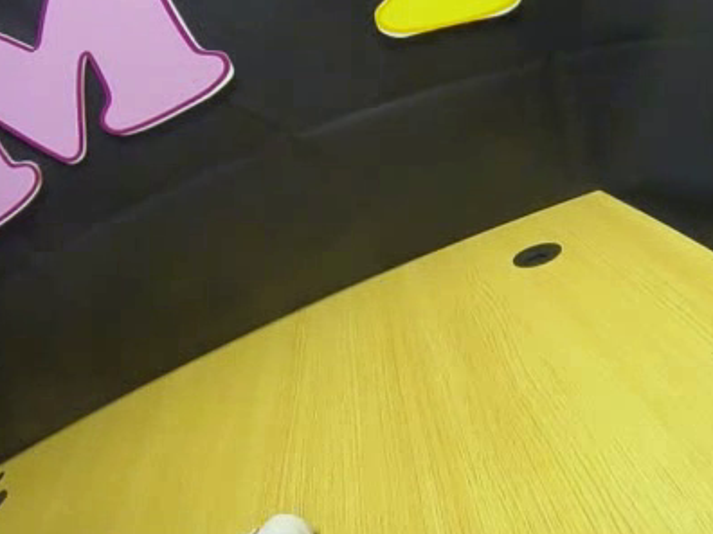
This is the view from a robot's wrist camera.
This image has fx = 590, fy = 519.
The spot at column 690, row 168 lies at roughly 638 mm from the camera.
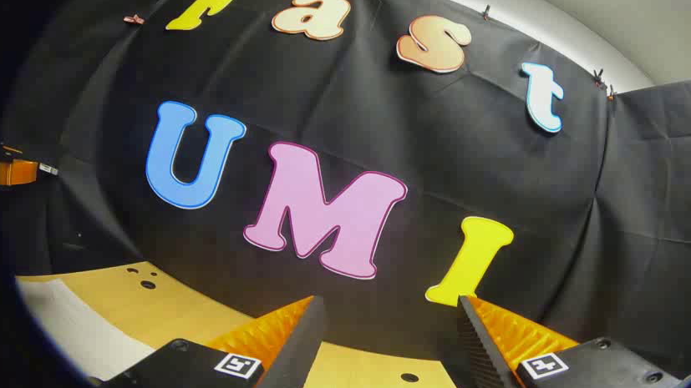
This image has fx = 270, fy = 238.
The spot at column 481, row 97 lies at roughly 679 mm from the camera.
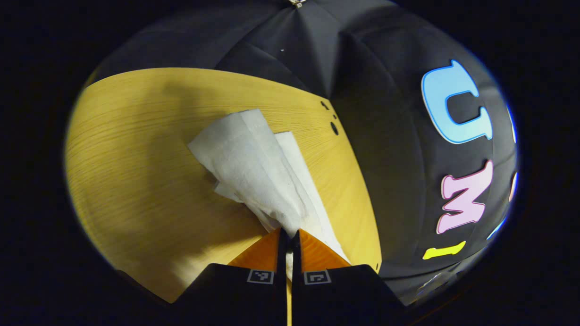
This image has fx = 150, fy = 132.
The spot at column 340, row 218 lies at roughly 327 mm from the camera.
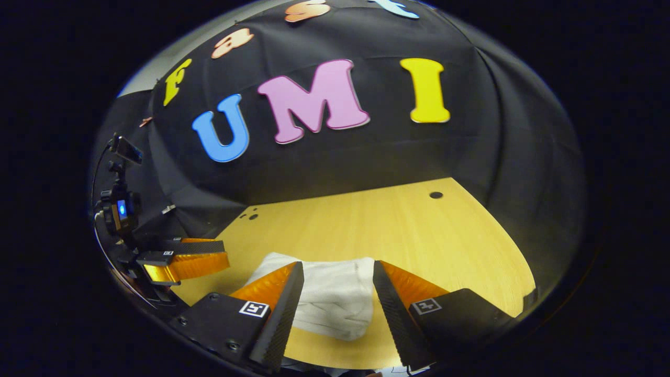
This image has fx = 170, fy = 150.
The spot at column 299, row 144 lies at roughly 627 mm from the camera.
